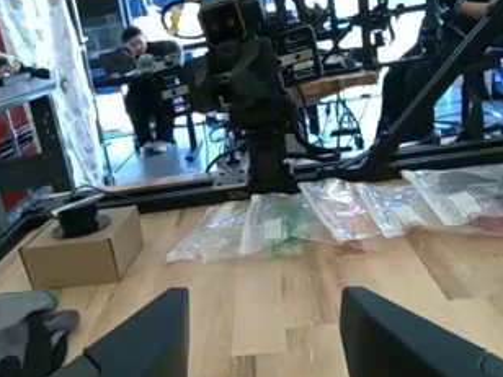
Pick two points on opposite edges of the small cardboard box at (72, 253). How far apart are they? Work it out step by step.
Physical size ≈ 13.2 cm
Opposite edges: (24, 263), (142, 239)
Apparent size = √((142 − 24)² + (263 − 239)²) = 120 px
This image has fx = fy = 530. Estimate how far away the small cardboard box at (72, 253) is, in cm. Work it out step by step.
Depth = focal length × physical size ÷ apparent size = 530 × 13.2 ÷ 120 = 58.3 cm
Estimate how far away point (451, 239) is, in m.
0.487
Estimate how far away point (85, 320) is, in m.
0.476
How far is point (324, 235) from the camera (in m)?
0.543
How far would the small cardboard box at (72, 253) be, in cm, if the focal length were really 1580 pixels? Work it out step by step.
Depth = focal length × physical size ÷ apparent size = 1580 × 13.2 ÷ 120 = 173.8 cm
